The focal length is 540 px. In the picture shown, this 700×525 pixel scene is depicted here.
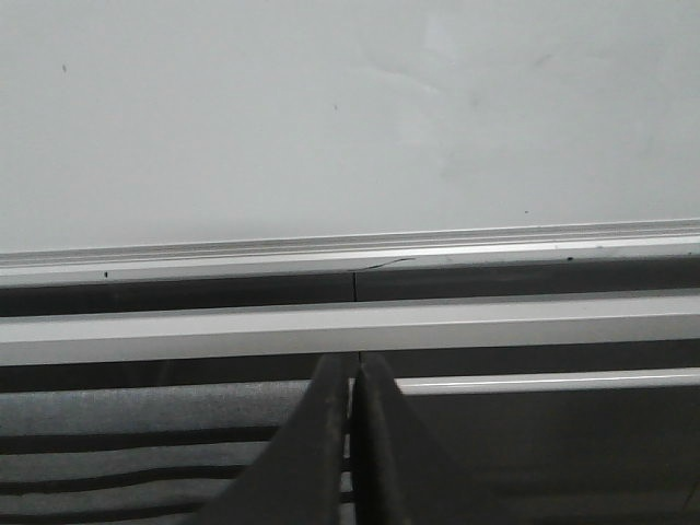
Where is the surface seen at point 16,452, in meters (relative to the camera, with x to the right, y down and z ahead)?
(-0.211, 0.134, 0.344)

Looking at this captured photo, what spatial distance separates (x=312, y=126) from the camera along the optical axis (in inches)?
8.84

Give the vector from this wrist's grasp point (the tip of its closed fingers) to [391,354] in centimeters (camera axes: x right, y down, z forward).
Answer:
(2.4, 3.3, 19.4)

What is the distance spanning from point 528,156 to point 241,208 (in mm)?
129

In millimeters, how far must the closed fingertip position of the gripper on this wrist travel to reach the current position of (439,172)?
141

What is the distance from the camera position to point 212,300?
28.5 cm

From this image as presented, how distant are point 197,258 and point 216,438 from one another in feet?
0.449

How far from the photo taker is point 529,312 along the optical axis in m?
0.283

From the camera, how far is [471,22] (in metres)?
0.201

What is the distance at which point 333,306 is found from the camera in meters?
0.288

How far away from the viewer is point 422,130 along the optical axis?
0.740ft

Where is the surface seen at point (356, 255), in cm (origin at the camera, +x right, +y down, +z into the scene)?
(0.3, 0.7, 25.9)

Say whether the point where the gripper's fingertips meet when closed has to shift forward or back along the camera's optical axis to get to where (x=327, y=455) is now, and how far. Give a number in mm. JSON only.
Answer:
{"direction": "back", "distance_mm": 41}

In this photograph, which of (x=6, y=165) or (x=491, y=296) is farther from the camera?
(x=491, y=296)

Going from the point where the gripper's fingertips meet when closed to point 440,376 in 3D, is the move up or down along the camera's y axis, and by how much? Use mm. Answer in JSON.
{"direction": "down", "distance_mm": 48}

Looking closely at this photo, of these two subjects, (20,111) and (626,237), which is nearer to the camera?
(20,111)

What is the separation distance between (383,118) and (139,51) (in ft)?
0.321

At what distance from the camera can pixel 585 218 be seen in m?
0.250

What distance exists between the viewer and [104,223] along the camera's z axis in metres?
0.253

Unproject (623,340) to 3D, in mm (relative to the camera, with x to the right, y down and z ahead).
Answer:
(147, 54, 292)

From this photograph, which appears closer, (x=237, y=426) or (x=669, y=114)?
(x=669, y=114)

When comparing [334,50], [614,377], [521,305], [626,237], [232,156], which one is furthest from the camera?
[614,377]

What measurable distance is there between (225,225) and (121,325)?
0.090 m

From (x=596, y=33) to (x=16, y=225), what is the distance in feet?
0.859

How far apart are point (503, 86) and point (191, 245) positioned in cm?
15.8

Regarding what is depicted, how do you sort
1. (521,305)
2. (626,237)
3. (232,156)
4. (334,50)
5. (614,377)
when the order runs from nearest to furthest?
(334,50)
(232,156)
(626,237)
(521,305)
(614,377)

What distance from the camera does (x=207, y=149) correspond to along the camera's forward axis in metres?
0.231
